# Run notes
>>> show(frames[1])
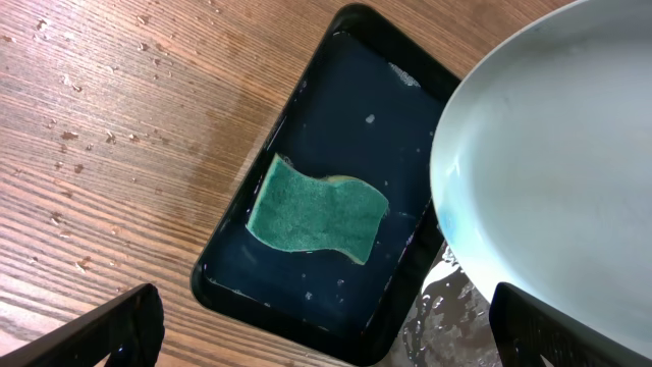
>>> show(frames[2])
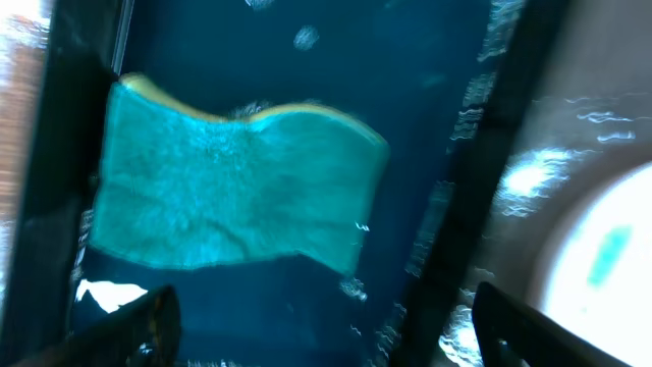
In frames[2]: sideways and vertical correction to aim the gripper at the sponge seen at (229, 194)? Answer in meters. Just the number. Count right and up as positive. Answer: [-0.038, 0.011]
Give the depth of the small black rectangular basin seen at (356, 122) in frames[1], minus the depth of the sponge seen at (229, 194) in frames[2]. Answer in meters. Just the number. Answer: 0.179
